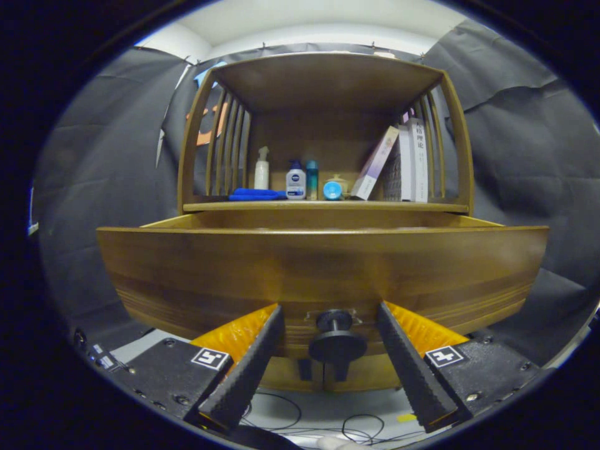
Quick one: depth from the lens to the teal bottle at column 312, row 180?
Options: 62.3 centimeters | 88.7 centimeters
62.3 centimeters

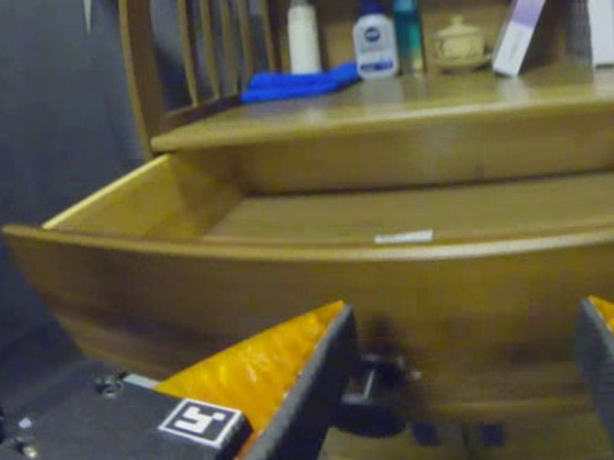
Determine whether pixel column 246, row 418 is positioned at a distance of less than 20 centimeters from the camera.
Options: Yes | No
Yes

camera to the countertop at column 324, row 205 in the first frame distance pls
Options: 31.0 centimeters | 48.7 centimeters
31.0 centimeters

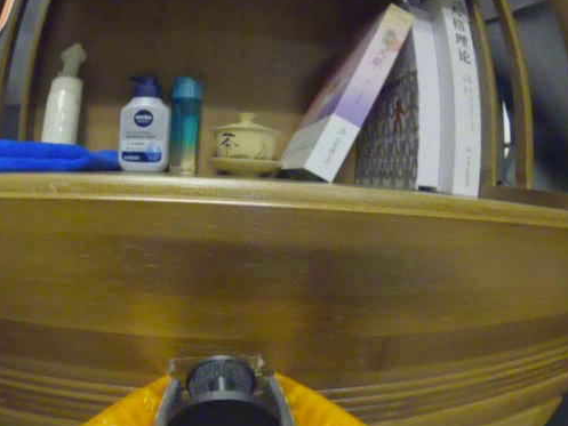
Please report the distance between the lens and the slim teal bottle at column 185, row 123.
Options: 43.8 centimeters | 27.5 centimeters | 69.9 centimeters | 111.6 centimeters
43.8 centimeters

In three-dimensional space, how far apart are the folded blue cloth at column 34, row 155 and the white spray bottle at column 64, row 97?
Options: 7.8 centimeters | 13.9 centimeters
13.9 centimeters

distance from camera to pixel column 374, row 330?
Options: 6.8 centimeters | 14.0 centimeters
14.0 centimeters

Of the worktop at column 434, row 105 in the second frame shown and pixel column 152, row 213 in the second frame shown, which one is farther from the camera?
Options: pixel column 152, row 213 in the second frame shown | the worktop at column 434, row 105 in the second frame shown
pixel column 152, row 213 in the second frame shown

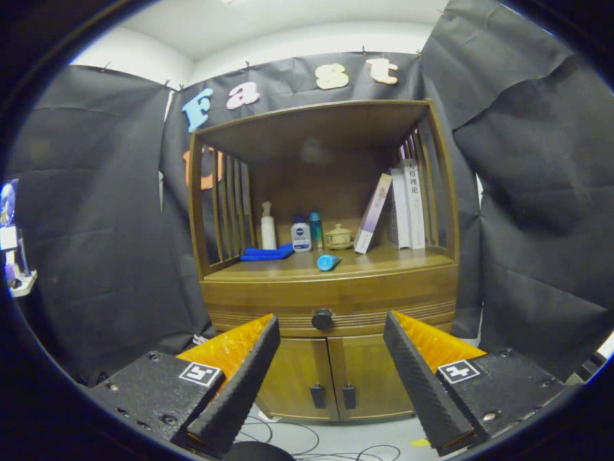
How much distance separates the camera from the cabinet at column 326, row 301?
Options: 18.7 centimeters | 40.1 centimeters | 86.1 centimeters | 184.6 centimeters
40.1 centimeters

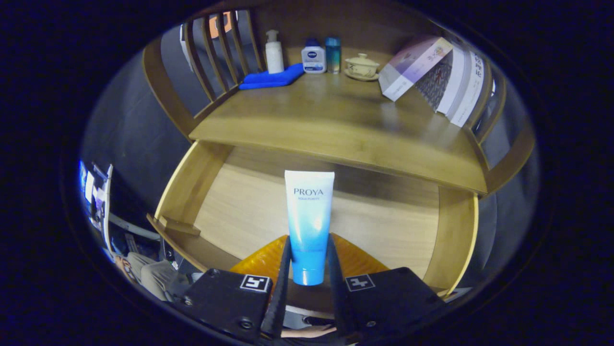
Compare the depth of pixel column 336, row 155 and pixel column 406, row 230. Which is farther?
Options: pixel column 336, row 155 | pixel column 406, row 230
pixel column 406, row 230

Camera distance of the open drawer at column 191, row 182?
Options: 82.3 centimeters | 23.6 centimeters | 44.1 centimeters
23.6 centimeters

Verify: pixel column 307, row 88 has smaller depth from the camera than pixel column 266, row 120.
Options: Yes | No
No

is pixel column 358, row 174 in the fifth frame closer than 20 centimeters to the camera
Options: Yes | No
No

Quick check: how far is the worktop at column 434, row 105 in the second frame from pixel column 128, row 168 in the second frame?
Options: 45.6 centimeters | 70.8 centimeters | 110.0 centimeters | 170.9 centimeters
110.0 centimeters

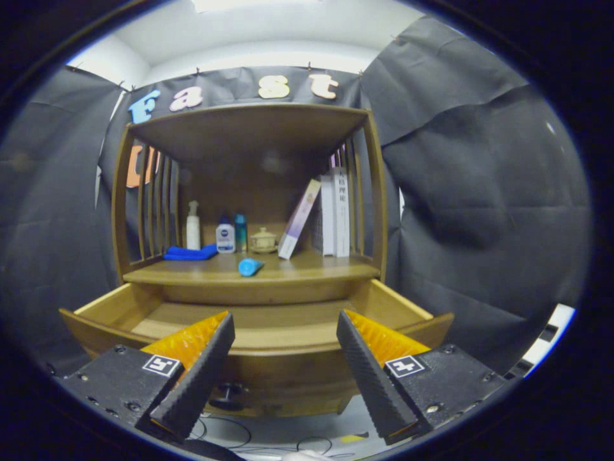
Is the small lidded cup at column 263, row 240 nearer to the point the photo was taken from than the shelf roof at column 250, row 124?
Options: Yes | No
No

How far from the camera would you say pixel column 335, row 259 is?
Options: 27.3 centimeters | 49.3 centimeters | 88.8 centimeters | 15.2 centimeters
49.3 centimeters

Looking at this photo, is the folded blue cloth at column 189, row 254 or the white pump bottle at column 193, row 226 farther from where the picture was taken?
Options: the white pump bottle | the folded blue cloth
the white pump bottle

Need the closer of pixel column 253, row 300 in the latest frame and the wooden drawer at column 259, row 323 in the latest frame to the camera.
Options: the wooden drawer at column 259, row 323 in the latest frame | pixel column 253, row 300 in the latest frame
the wooden drawer at column 259, row 323 in the latest frame

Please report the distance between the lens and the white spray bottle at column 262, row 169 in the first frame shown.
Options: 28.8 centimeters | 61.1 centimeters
61.1 centimeters

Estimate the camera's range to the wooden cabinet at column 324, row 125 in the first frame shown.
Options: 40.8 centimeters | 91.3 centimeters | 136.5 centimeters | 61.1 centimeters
61.1 centimeters

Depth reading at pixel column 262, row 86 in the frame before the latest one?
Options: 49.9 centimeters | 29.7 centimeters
29.7 centimeters

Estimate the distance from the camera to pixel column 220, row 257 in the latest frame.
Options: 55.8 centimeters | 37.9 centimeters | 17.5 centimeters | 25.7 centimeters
55.8 centimeters

